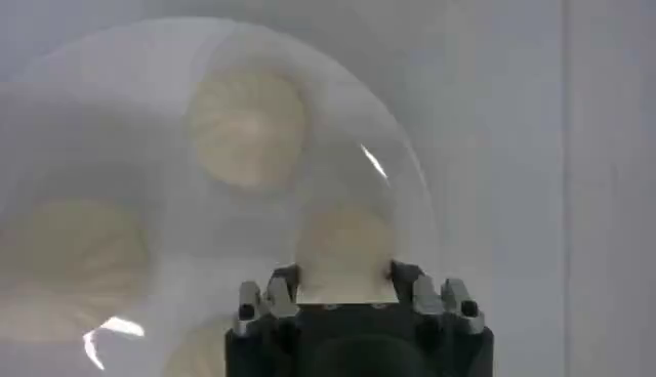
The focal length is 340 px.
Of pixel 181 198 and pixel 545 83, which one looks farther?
pixel 545 83

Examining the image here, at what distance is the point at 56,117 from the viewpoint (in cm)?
18.9

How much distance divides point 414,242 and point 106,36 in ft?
0.802

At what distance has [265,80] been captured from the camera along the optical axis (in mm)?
221

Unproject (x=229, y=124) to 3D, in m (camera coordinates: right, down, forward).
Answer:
(-0.066, -0.045, 0.217)

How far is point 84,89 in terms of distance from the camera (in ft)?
0.631

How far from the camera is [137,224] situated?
20.4 cm

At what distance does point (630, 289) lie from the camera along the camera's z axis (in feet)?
0.998

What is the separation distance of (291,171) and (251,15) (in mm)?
113

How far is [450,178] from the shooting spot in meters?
0.277

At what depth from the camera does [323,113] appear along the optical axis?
234mm

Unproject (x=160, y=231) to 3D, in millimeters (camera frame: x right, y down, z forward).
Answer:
(-106, 23, 207)

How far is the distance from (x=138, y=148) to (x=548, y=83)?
0.356 meters

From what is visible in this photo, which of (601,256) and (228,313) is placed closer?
(228,313)

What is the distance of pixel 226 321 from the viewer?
21.7 cm

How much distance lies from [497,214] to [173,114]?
269mm

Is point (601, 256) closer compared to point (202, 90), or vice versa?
point (202, 90)

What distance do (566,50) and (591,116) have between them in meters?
0.070

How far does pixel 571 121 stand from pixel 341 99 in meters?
0.245

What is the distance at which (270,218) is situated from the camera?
0.228 m

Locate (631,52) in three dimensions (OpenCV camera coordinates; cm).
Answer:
(27.6, -12.9, 30.3)
